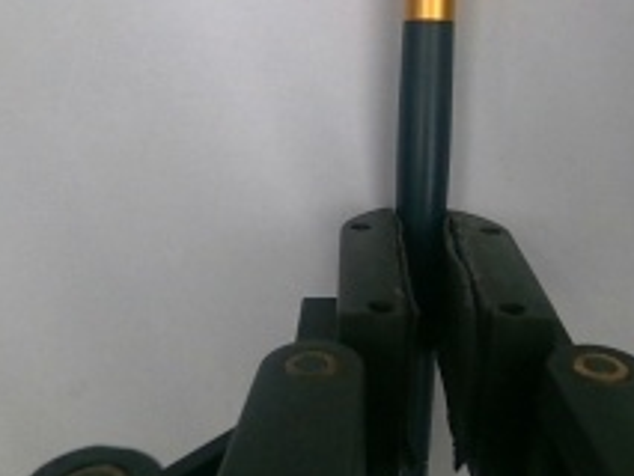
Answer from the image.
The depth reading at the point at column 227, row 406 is 12 cm.
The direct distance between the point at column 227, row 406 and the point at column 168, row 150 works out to 5 cm.
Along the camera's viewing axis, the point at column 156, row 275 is 11 cm out.
